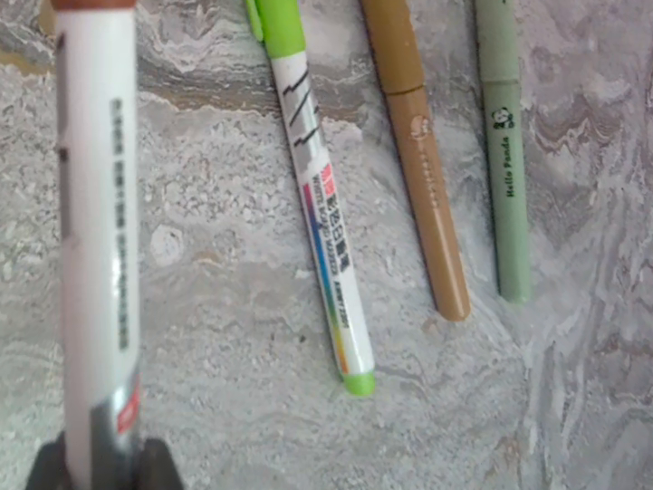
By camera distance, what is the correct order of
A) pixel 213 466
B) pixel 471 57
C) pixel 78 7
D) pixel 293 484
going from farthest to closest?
1. pixel 471 57
2. pixel 293 484
3. pixel 213 466
4. pixel 78 7

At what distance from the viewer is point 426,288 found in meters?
0.249

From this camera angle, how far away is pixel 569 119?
331mm

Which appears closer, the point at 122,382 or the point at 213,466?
the point at 122,382

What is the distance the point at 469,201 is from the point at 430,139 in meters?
0.049

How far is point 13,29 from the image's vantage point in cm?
12.0

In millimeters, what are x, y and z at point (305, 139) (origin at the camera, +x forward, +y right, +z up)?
(185, -6, 29)

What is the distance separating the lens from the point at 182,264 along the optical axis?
164 millimetres

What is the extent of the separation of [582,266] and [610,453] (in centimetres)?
8.4

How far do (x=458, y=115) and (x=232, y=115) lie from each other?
0.115 meters

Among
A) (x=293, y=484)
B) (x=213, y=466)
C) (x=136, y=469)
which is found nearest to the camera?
(x=136, y=469)

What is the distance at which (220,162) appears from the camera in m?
0.171

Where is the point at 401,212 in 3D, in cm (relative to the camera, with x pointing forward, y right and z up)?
(23.7, 2.4, 1.2)

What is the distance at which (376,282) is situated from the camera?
22.8 cm

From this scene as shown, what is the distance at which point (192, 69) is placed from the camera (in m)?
0.161

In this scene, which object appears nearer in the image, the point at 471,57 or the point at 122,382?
the point at 122,382

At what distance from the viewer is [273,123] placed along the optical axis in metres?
0.186

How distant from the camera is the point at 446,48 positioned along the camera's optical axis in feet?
0.832

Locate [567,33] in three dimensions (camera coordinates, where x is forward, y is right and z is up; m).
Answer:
(0.328, 0.107, 0.095)

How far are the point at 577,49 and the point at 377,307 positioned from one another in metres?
0.181

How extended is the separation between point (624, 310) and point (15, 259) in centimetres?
32.2

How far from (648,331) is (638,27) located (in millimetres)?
148

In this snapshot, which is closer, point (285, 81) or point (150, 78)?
point (150, 78)
